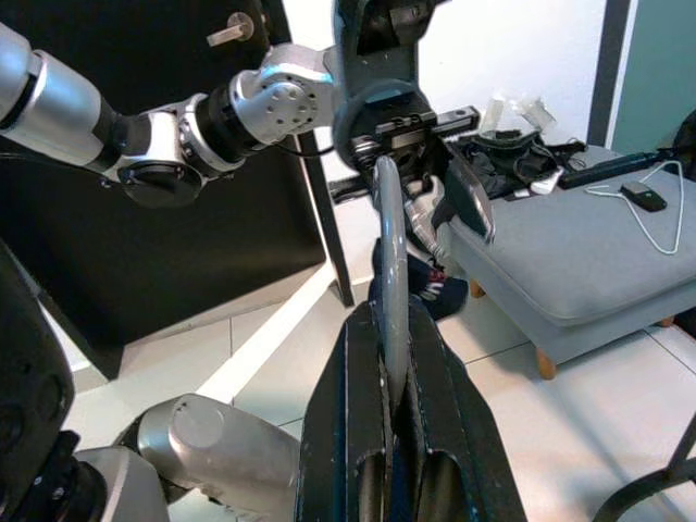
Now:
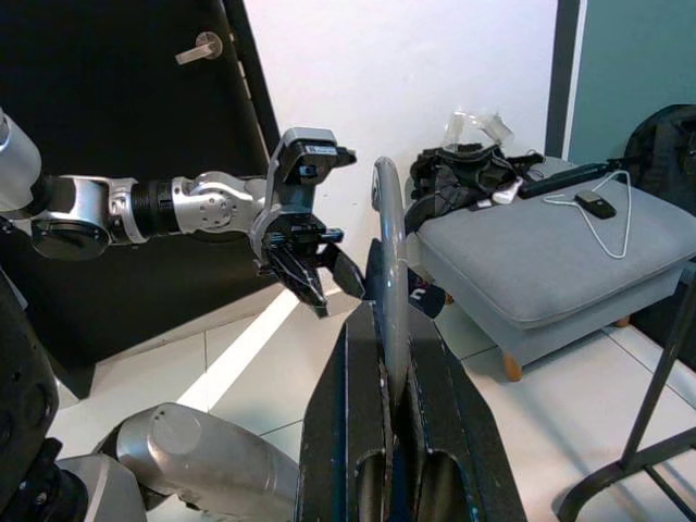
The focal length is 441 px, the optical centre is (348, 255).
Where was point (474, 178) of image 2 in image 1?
[512, 167]
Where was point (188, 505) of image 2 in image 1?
[210, 499]
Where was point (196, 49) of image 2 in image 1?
[227, 30]
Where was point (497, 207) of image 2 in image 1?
[535, 197]
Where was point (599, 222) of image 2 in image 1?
[648, 215]
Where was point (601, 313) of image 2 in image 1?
[646, 312]
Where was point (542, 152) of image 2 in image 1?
[584, 141]
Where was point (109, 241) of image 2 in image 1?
moved
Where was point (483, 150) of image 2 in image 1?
[522, 137]
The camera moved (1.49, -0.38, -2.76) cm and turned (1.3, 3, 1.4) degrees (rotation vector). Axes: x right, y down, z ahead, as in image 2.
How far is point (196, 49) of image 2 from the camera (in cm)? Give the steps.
Match in image 1: (227, 30)
Lens distortion: small
Without the rotation = (227, 30) rotated by (-1.3, -3, -1.4) degrees = (198, 42)
Shift in y = 42 - 49 = -7 px, too small to triangulate
Depth: about 108.1 cm
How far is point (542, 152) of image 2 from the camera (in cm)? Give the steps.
Match in image 1: (584, 141)
Lens distortion: small
Without the rotation = (584, 141) rotated by (-1.3, -3, -1.4) degrees = (551, 149)
Shift in x = 551 - 542 = 9 px, too small to triangulate
Depth: about 134.2 cm
